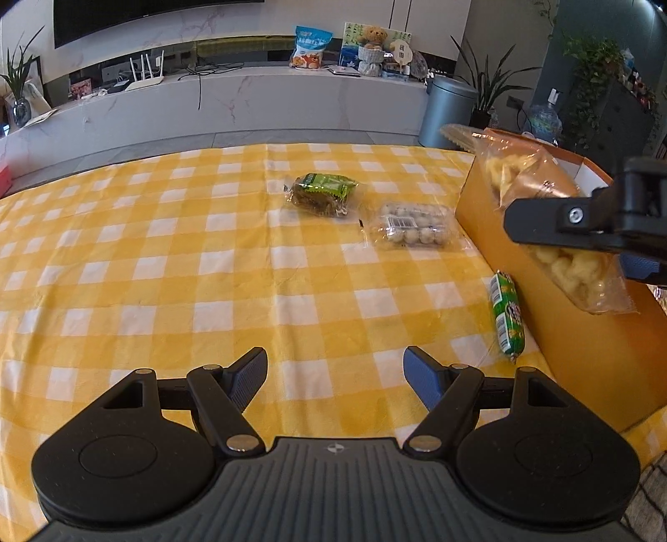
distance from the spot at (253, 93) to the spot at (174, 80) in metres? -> 0.405
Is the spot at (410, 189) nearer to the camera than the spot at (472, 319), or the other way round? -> spot at (472, 319)
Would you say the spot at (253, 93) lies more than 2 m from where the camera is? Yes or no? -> No
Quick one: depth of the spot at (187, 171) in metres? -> 0.344
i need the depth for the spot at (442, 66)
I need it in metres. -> 1.471
